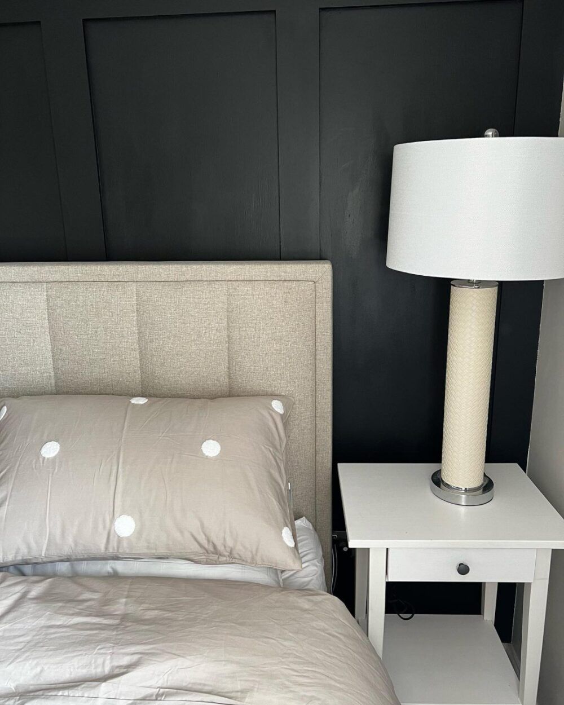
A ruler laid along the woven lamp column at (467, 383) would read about 0.40 m.
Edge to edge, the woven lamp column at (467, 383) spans 0.08 m.
